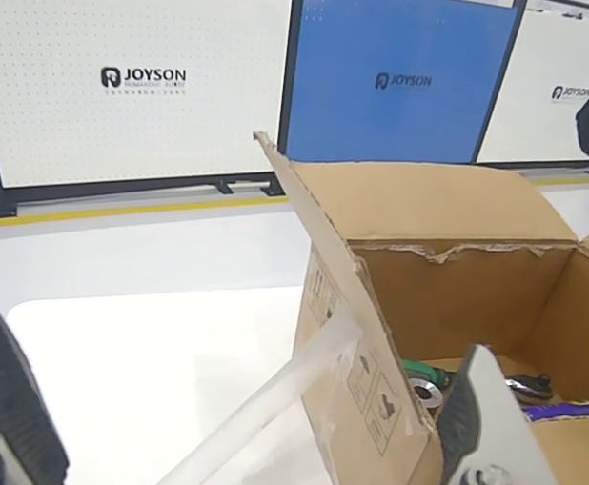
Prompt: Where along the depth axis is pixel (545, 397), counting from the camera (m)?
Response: 0.489m.

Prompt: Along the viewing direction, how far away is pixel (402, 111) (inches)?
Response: 115.7in.

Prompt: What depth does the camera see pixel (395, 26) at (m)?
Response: 2.693m.

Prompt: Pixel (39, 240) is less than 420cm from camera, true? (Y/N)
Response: Y.

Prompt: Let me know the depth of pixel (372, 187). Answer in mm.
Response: 510mm.

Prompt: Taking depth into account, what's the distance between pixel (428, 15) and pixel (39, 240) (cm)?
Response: 233.0cm.

